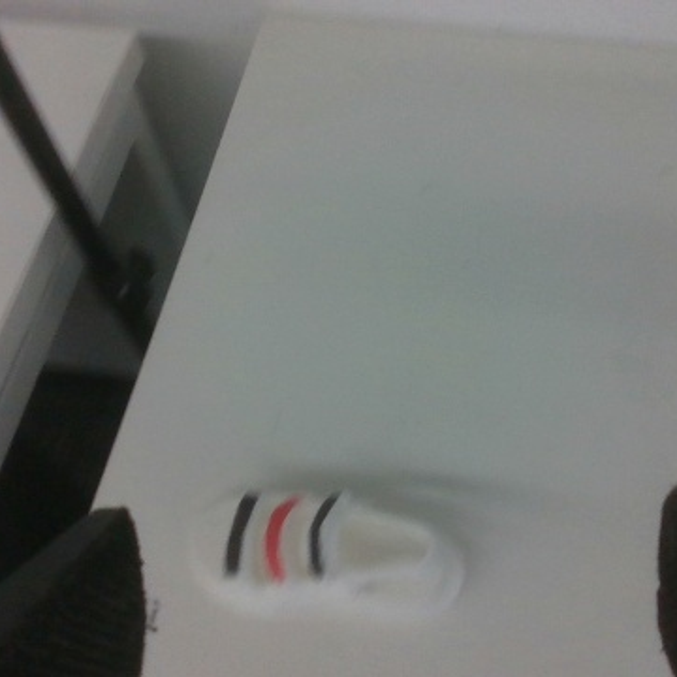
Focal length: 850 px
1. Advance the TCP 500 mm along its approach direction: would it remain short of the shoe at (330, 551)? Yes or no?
no
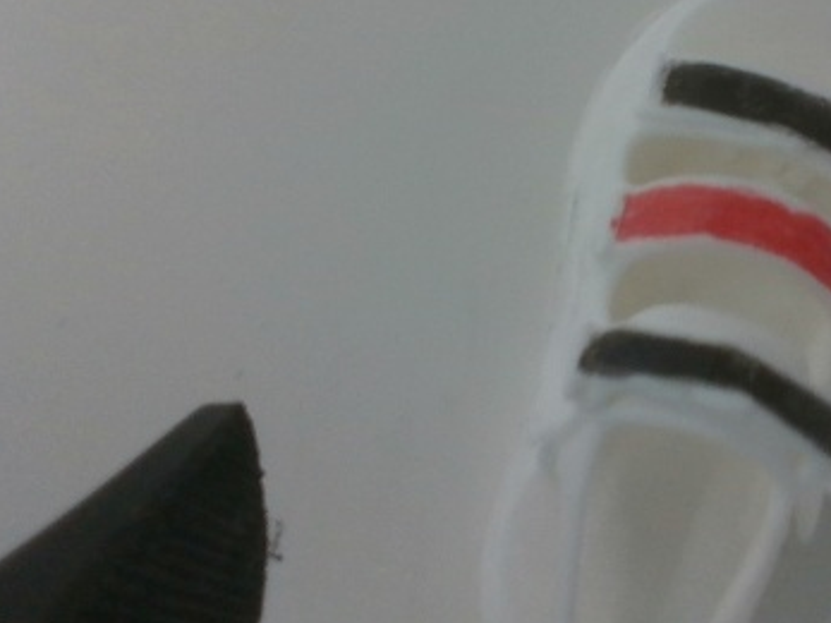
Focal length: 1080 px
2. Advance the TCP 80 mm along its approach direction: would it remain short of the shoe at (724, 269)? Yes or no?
no
